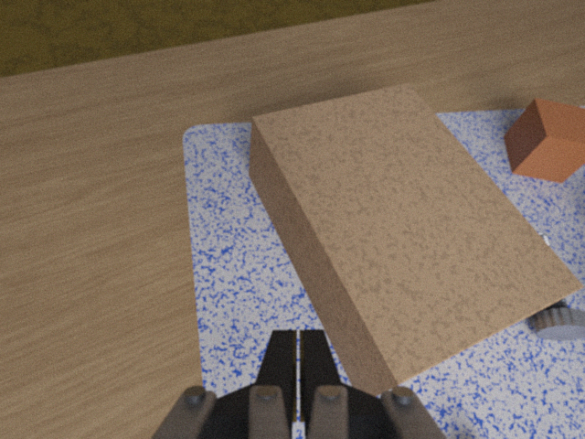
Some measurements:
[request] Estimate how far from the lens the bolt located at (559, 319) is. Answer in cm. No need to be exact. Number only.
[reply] 23
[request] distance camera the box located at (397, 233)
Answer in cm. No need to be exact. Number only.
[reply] 20
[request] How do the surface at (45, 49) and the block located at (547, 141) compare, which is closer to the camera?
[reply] block located at (547, 141)
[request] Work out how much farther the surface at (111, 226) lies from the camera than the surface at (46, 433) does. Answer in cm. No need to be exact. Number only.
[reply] 6
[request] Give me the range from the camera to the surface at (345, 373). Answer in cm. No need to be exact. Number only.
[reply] 22
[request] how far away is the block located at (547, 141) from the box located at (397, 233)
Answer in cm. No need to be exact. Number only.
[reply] 17
